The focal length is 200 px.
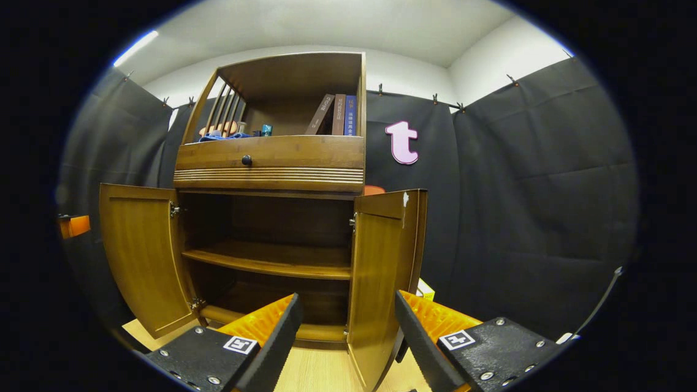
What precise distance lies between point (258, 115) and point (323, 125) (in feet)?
1.395

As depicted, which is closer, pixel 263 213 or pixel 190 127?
pixel 190 127

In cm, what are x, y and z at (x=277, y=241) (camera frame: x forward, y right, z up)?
(82.6, -32.2, -23.3)

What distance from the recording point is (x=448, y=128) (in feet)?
3.878

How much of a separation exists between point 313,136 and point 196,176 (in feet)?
1.193

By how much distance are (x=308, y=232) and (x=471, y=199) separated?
97.2 centimetres

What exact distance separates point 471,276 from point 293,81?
1480 mm

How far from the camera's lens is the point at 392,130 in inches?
43.60

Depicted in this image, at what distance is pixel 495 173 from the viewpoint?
87.7 centimetres

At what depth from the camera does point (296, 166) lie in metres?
0.461

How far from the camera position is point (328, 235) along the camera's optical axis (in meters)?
0.858

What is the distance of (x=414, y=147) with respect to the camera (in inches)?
44.41

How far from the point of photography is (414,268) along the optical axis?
0.182m

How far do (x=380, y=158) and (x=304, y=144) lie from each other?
2.280 feet

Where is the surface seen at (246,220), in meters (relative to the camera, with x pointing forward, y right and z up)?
(0.835, -0.482, -0.126)

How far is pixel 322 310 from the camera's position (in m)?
0.668

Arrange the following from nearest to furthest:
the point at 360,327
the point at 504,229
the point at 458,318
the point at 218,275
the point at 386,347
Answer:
1. the point at 458,318
2. the point at 386,347
3. the point at 360,327
4. the point at 218,275
5. the point at 504,229

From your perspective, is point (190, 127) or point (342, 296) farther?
point (342, 296)

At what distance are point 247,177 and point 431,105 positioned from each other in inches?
52.82

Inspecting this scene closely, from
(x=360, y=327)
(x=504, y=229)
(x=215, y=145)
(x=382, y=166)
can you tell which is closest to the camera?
(x=360, y=327)

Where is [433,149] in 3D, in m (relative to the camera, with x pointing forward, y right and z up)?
(1.140, 0.538, 0.338)

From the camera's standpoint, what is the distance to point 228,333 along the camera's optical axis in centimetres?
6.8

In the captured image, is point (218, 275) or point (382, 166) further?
point (382, 166)
